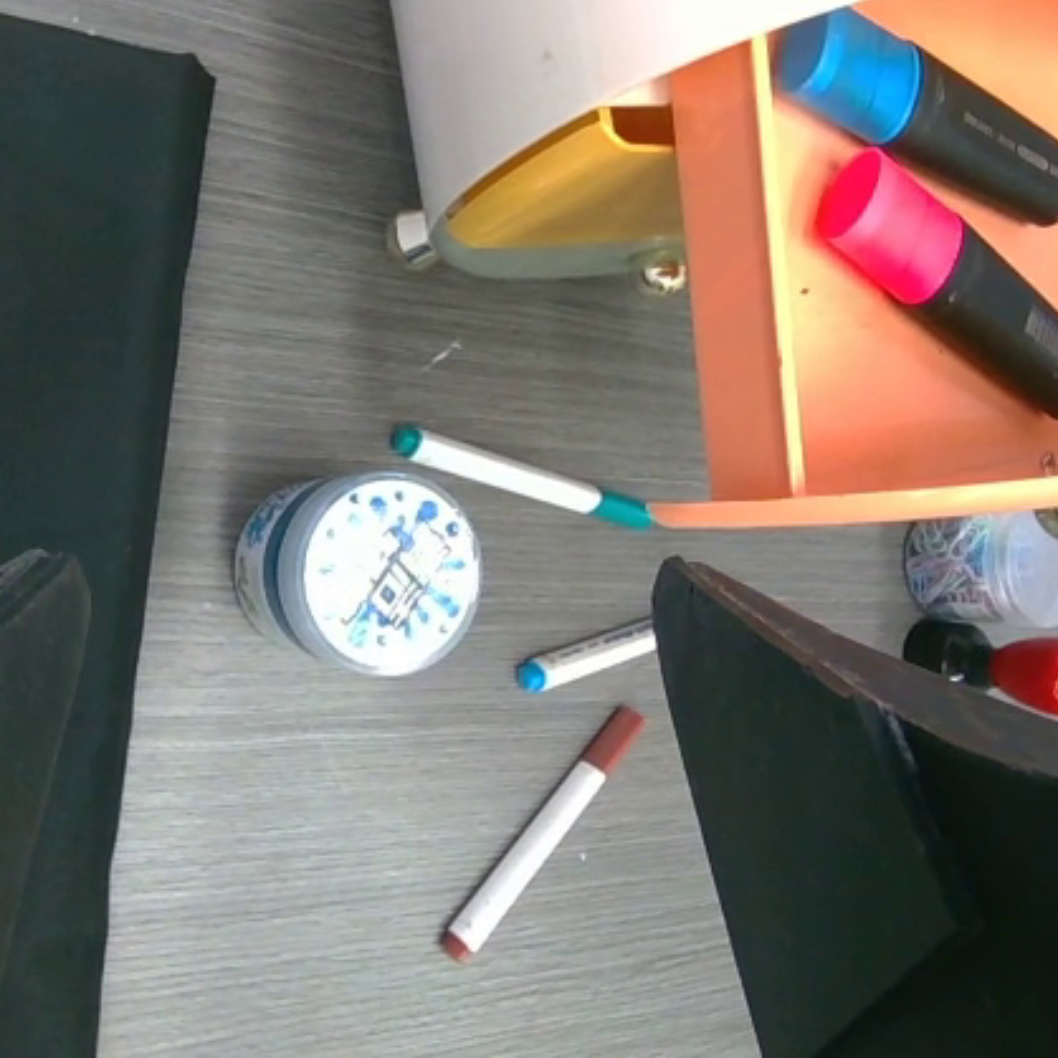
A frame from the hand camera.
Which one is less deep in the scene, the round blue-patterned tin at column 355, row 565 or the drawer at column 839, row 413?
the drawer
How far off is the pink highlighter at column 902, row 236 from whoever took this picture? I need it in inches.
9.4 inches
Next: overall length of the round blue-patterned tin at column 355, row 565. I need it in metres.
0.084 metres
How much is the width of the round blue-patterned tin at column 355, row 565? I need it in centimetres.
5.9 centimetres
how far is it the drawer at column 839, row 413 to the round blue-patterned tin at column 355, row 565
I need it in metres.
0.142 metres
